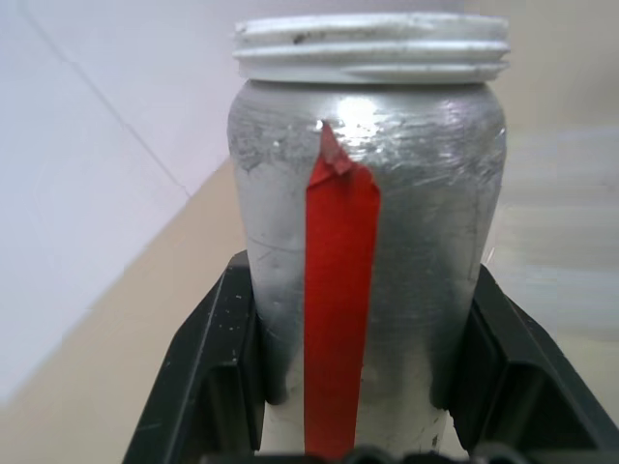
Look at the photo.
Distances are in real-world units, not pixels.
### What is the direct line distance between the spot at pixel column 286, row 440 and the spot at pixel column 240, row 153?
5.8 centimetres

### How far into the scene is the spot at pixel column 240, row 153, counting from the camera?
6.0 centimetres

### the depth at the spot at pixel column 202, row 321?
6.5 centimetres

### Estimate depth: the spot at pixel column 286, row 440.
7.8 centimetres

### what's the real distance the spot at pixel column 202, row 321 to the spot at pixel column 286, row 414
2.6 centimetres

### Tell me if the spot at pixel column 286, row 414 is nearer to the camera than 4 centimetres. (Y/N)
N

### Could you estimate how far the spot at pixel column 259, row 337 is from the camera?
7.0 centimetres

